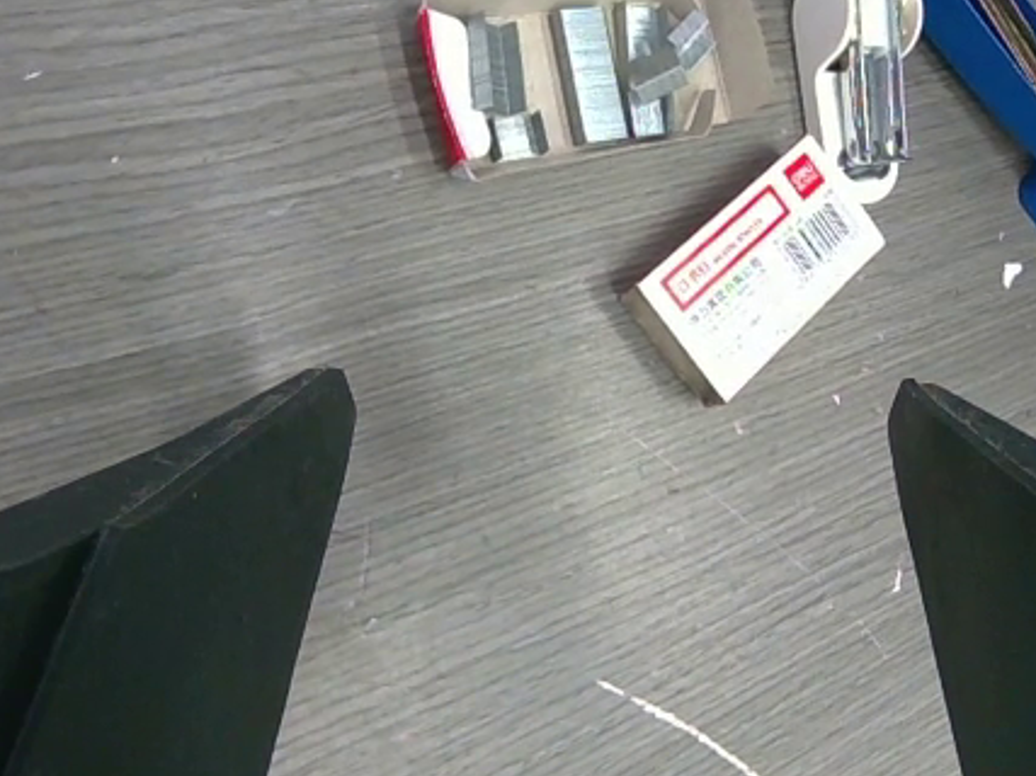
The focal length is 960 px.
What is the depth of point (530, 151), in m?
0.234
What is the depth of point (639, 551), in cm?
24.2
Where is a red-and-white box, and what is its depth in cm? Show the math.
Location: (763, 267)
Edges: (714, 220), (804, 321)
Span in pixels = sqrt((804 - 714)**2 + (321 - 220)**2) = 135 px
Real span ~ 3.6 cm
Depth = focal length * real span / span in pixels = 960 * 3.6 / 135 = 25.6 cm
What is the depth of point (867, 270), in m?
0.283
